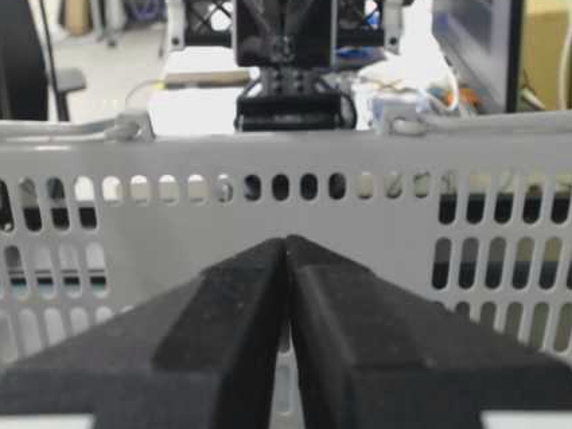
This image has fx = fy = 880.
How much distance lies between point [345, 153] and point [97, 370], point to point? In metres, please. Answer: Close to 0.310 metres.
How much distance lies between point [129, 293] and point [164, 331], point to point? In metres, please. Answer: Close to 0.332 metres.
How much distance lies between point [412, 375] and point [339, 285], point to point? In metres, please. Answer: Close to 0.032 metres.
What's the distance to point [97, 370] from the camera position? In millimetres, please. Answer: Maybe 86 millimetres.
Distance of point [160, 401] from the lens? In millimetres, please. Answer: 81 millimetres, roughly.
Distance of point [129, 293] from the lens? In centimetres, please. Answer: 42.3 centimetres or so.
